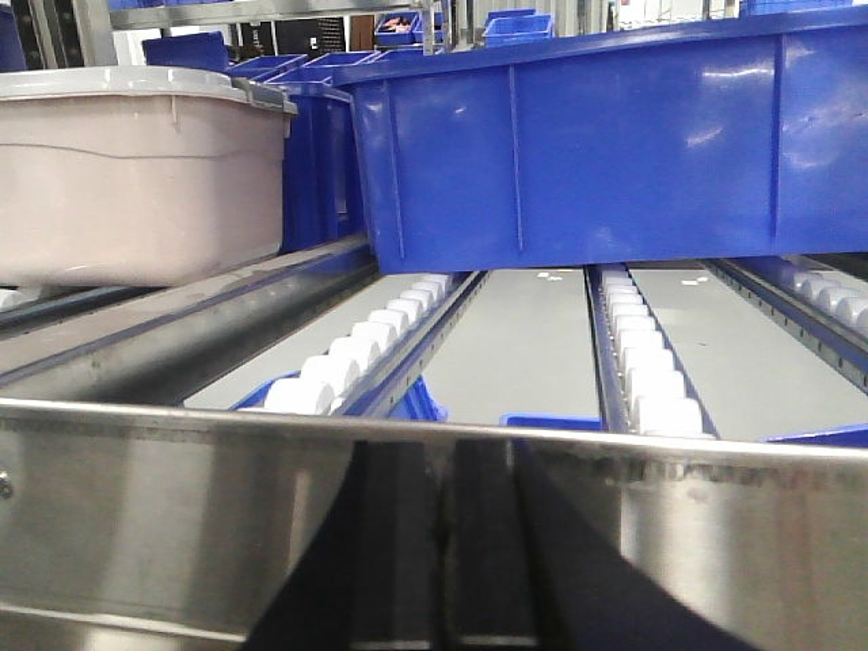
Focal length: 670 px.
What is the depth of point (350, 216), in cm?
69.0
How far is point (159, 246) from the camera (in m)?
0.479
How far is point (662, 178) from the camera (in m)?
0.506
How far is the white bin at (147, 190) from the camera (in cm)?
46.4
